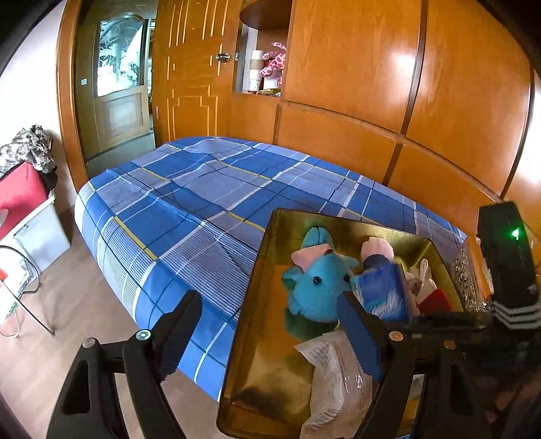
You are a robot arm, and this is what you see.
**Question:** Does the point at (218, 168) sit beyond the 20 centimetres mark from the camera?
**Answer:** yes

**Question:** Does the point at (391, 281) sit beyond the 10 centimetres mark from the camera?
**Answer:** yes

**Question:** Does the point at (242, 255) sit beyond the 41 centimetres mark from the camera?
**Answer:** no

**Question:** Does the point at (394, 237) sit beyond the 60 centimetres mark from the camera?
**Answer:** no

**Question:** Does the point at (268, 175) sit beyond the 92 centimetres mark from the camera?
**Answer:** no

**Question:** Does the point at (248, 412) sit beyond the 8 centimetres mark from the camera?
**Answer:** yes

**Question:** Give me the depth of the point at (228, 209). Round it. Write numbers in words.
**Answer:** thirty-seven centimetres

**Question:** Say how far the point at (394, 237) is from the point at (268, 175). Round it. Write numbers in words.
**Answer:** thirty-two centimetres

